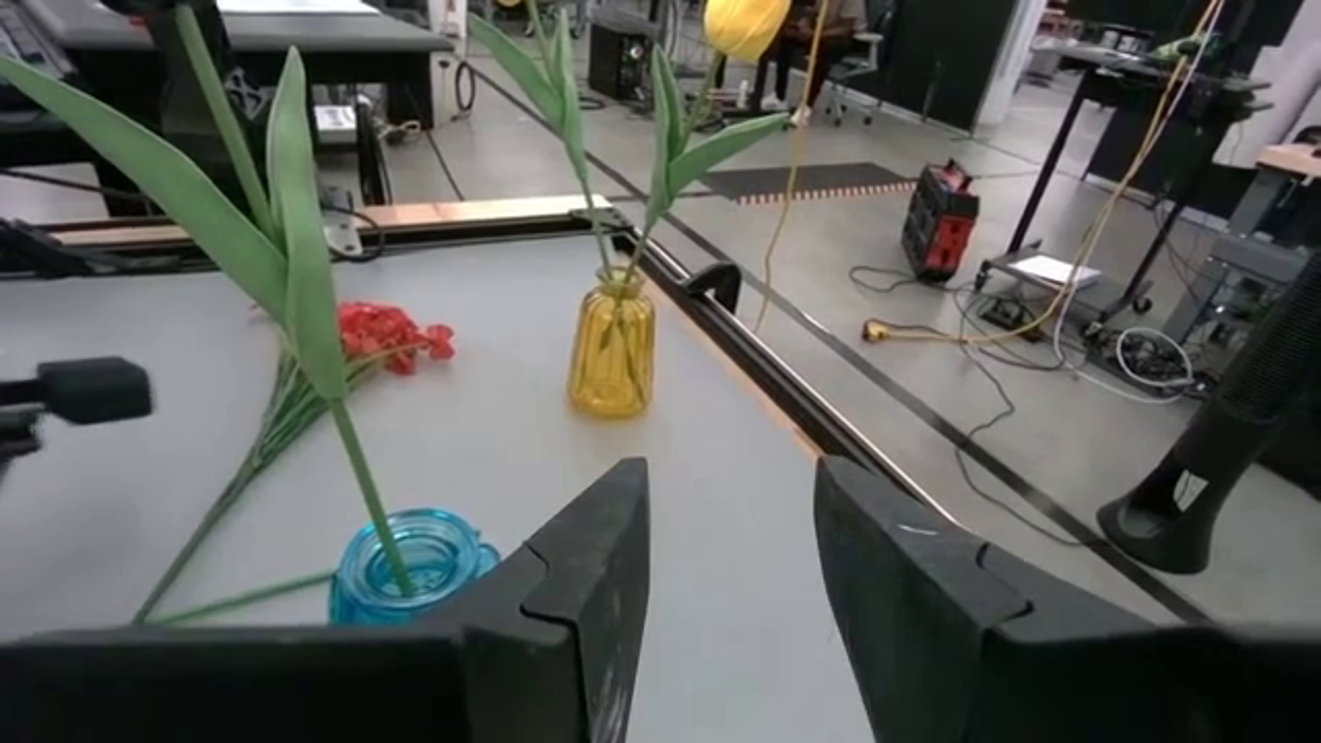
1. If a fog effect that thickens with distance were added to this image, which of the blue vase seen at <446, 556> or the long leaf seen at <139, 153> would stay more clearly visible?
The long leaf.
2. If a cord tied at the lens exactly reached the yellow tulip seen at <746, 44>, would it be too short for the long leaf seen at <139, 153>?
No.
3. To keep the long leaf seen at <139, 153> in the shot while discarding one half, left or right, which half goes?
Right.
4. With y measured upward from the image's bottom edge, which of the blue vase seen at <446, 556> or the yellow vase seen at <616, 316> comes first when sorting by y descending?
The yellow vase.
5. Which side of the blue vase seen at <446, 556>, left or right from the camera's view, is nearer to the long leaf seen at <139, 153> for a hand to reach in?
Left.
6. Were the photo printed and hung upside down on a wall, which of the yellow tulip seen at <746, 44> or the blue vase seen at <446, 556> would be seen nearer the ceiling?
The blue vase.
